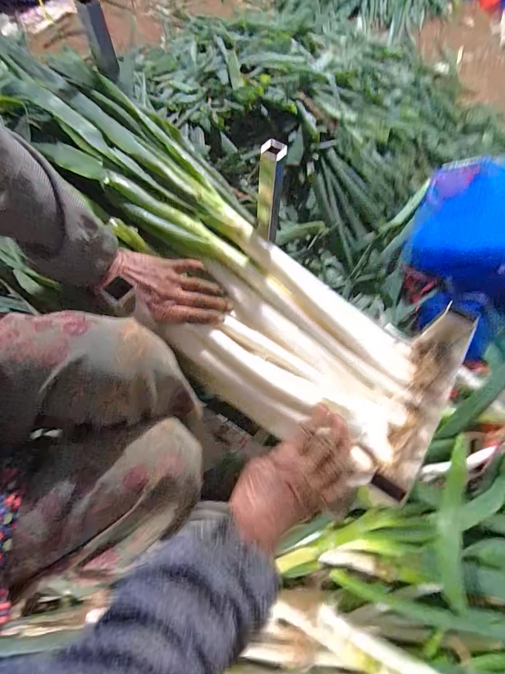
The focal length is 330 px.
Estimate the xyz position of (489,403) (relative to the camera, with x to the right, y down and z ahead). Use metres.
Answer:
(0.450, 0.125, 0.600)

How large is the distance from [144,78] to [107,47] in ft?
1.83

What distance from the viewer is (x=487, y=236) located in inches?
28.95

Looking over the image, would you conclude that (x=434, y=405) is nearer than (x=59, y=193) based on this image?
No

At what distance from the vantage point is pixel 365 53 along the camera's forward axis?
1040 mm

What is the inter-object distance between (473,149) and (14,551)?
1.37m

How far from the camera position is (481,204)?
0.78 metres

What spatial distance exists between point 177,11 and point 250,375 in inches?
66.67

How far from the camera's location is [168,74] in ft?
3.17

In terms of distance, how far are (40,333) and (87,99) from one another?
1.265 ft

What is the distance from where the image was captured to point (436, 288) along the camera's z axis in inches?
29.82

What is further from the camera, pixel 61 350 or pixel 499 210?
pixel 499 210

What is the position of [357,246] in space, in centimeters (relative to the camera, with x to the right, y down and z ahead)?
(27.0, -23.1, 83.4)

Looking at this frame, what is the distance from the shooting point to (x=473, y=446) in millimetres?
579

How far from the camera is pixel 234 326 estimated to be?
0.45 m

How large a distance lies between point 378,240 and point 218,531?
0.76 m

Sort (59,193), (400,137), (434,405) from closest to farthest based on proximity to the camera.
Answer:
(59,193) → (434,405) → (400,137)

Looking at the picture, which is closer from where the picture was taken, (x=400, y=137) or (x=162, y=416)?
(x=162, y=416)

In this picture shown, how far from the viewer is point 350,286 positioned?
823mm

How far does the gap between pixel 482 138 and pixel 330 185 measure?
0.63 meters

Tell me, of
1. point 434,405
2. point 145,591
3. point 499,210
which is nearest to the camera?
point 145,591

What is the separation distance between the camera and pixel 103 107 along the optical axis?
49.6cm

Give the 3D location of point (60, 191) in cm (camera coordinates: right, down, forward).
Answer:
(-18.5, -14.1, 33.9)
